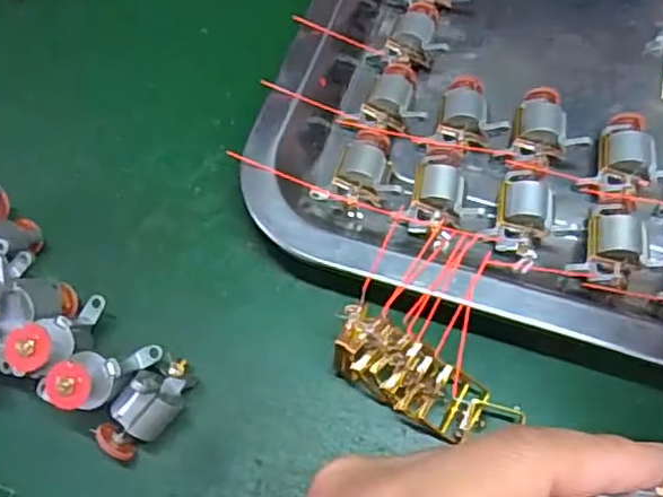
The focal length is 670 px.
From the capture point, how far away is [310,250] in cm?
21.6

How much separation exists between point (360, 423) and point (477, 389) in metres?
0.038

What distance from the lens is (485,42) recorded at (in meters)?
0.276

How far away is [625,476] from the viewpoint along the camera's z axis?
15.5cm

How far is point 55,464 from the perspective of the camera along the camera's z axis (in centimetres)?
20.4

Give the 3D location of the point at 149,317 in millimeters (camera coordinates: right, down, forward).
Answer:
(-62, 24, 227)

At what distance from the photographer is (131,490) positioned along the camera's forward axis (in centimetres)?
20.2

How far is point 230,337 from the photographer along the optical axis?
22.3cm

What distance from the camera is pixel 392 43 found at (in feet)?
0.865

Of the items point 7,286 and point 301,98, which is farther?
point 301,98

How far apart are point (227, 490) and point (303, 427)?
0.029 meters

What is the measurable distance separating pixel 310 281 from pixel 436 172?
0.058 metres

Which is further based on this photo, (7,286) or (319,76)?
(319,76)

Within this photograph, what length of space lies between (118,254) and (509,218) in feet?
0.455

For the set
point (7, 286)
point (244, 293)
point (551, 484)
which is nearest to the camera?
point (551, 484)

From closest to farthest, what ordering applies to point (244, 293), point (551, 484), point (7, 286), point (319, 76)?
point (551, 484) < point (7, 286) < point (244, 293) < point (319, 76)

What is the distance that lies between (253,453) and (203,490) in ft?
0.059

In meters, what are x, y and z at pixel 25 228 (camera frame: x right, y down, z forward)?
(-0.105, -0.007, 0.230)

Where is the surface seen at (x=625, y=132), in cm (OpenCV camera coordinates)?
(10.5, -4.1, 23.7)

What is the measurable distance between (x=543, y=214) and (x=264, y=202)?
0.309ft

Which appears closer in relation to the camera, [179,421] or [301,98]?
[179,421]

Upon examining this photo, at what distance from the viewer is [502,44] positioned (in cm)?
27.6

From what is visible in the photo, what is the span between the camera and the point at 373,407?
211 mm
